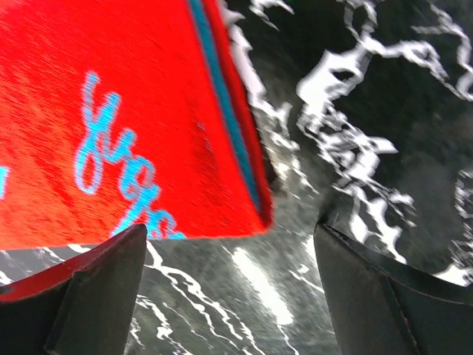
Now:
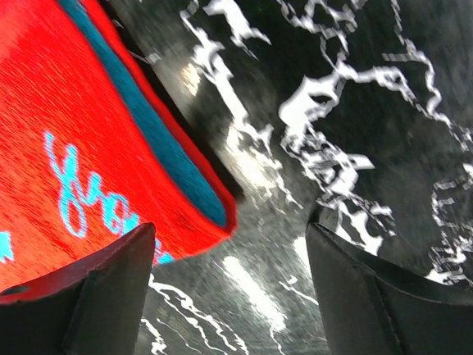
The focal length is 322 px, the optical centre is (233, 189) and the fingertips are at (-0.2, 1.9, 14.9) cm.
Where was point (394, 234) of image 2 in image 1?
[414, 224]
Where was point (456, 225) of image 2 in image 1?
out of view
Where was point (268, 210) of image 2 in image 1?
[281, 194]
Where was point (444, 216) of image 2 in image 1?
[470, 208]
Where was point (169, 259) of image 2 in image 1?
[182, 238]
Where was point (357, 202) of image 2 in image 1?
[376, 189]
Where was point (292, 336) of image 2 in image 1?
[300, 328]
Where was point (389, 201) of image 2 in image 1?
[410, 188]
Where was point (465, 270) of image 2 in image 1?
out of view
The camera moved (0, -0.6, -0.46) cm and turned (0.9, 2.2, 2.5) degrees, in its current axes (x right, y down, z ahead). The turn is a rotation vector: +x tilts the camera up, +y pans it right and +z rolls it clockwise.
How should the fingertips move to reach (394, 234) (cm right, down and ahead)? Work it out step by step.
Same point in image 1: (414, 224)
Lens distortion: small
With the camera's turn undone = (414, 224) rotated by (-0.9, -2.2, -2.5) degrees = (400, 221)
Disparity in y = 221 - 234 = -13 px
Pixels from centre = 221 - 189 = 32 px
Depth = (focal length · move down - pixels from centre · move ahead) / disparity = (322 · (-0.6) - 32 · (-0.46)) / (-13) = (-193.2 - (-14.72)) / (-13) = -178.48 / (-13) = 13.7 cm
Right of the camera = (x - centre x) · depth / focal length = (394 - 233) · 13.7 / 322 = 6.8 cm
Down from the camera = (y - centre y) · depth / focal length = (234 - 189) · 13.7 / 322 = 1.9 cm
Offset = (right, down, depth) - fingertips = (6.8, 1.9, 13.7) - (-0.2, 1.9, 14.9) = (7.0, 0.0, -1.2) cm
Between the fingers? no
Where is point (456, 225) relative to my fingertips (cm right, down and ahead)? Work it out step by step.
Same point in image 1: out of view, so can't triangulate
Estimated depth ≈ 13.5 cm
Right of the camera ≈ 9.5 cm
Down from the camera ≈ 1.5 cm
Offset = (right, down, depth) - fingertips = (9.5, 1.5, 13.5) - (-0.2, 1.9, 14.9) = (9.7, -0.4, -1.4) cm
Between the fingers? no
